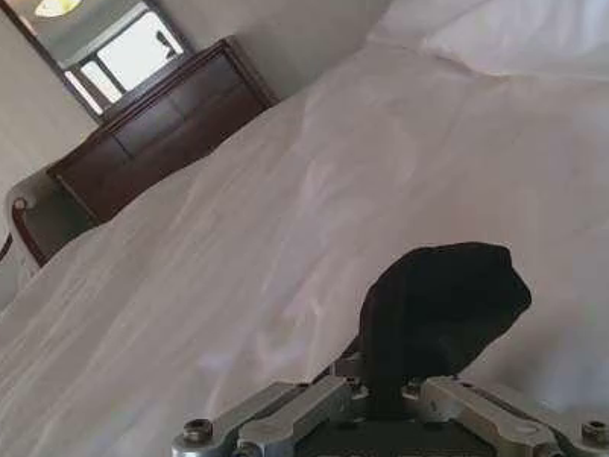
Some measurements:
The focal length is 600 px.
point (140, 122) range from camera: 310.2 cm
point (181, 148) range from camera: 314.5 cm
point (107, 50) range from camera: 342.6 cm
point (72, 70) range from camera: 345.0 cm
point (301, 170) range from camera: 74.8 cm
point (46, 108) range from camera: 354.7 cm
